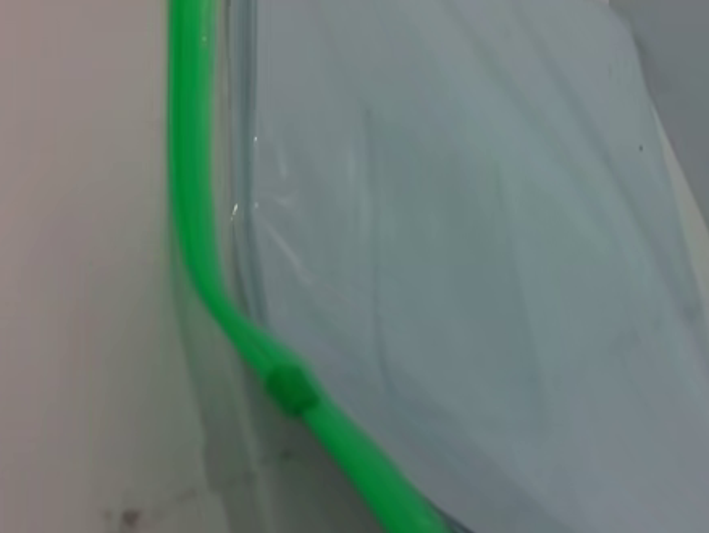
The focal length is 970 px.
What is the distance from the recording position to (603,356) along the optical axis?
1.098 ft

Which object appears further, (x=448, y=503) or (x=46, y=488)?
(x=448, y=503)

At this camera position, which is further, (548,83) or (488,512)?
(548,83)

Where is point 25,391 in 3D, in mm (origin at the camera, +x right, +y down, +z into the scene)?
(-67, 26, 207)

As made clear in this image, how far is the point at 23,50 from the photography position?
236mm

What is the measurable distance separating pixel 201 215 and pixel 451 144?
106mm

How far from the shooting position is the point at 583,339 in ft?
1.088

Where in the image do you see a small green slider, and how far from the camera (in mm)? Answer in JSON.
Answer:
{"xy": [289, 388], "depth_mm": 247}

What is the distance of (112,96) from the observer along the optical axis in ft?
0.808

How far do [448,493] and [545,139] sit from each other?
15.0 centimetres

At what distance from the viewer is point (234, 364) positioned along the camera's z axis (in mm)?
241

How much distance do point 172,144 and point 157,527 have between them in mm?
95

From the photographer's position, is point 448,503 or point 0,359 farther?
point 448,503

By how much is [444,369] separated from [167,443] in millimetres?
92

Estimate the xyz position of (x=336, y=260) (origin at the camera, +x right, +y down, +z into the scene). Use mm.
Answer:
(-5, -2, 273)

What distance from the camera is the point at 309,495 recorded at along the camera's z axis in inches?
9.46

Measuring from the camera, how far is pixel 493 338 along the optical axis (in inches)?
11.90

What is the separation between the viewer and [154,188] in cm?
24.4
